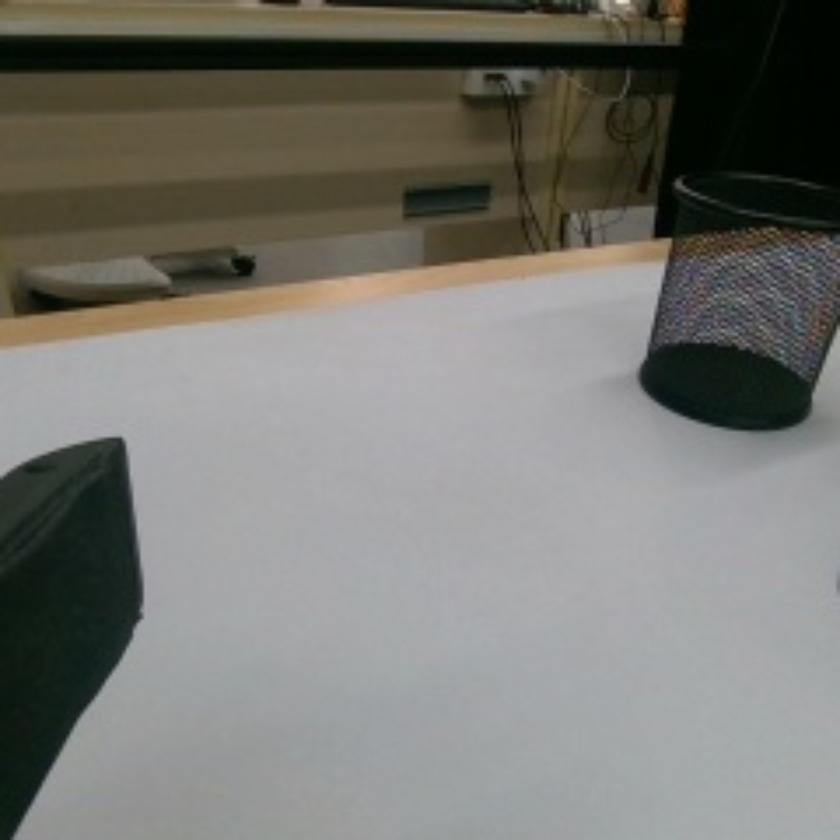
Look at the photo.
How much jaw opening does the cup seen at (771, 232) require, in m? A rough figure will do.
Something like 0.08 m.
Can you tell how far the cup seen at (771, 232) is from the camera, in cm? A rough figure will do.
The depth is 31 cm.
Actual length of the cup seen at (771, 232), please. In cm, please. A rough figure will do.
Around 12 cm long.
